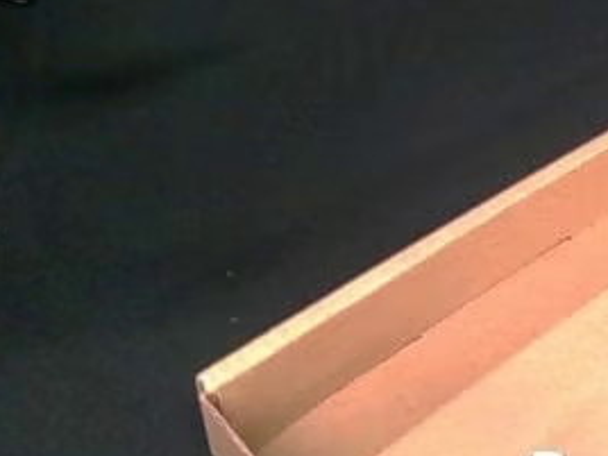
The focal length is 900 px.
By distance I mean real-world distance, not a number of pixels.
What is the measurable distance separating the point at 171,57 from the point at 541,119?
13.6cm

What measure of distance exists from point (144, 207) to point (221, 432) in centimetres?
10.0

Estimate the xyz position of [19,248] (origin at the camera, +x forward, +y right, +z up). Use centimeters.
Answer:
(28.1, -8.2, -0.6)

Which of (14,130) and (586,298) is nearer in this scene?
(586,298)

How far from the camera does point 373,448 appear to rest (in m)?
0.24

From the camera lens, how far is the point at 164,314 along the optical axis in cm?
26.7

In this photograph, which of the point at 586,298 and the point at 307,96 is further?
the point at 307,96

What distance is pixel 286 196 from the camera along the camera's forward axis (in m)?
0.30

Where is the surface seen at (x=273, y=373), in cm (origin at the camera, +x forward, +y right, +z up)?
(22.0, -0.7, -3.5)

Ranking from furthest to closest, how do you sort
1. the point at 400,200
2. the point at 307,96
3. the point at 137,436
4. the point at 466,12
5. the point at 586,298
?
the point at 466,12
the point at 307,96
the point at 400,200
the point at 586,298
the point at 137,436

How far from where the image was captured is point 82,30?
34.1 cm

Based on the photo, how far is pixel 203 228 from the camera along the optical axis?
287mm

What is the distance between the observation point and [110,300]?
270 millimetres

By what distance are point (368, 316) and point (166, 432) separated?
61mm

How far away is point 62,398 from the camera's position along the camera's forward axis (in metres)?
0.25

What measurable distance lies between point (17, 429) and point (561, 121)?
205 mm

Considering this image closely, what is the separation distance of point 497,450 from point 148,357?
0.327 ft

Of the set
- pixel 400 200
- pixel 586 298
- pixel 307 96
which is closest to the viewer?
pixel 586 298

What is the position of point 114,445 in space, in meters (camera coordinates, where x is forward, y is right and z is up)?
(0.242, -0.048, -0.056)

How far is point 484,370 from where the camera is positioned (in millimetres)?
254

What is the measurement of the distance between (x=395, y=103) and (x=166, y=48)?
0.09 metres

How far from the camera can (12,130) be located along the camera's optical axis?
0.31m

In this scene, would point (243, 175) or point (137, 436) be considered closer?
point (137, 436)
